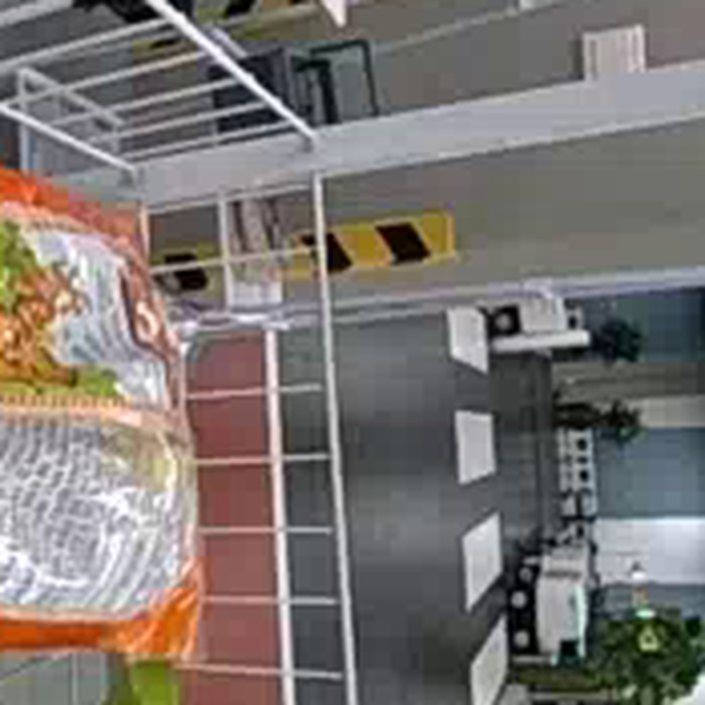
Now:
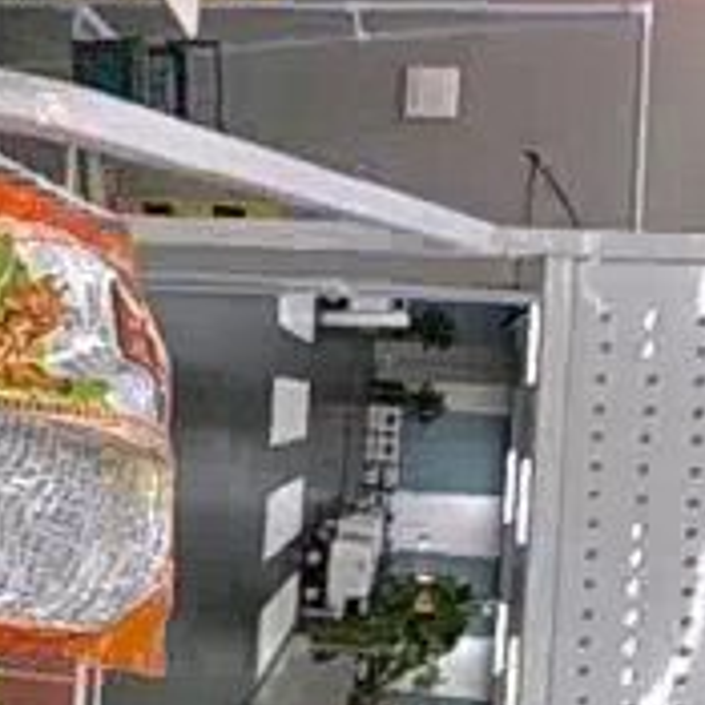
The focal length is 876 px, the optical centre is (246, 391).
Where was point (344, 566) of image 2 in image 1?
[553, 605]
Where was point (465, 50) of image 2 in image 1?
out of view
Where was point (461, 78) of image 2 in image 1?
[644, 36]
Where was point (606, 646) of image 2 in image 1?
out of view
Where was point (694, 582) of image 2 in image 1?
out of view
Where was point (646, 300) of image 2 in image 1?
out of view
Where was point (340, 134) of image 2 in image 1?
hidden
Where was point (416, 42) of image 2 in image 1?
out of view
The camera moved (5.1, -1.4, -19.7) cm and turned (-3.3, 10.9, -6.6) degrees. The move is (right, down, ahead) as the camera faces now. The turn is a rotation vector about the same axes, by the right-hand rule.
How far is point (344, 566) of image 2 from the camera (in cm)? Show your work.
In image 1: (553, 605)
Lens distortion: small
Corrected for the turn = (553, 605) rotated by (3.3, -10.9, 6.6) degrees = (351, 567)
Disparity in x = 351 - 344 = 7 px, too small to triangulate
Estimated depth ≈ 856.8 cm
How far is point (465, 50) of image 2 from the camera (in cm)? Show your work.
In image 1: out of view, so can't triangulate
Estimated depth ≈ 206.9 cm
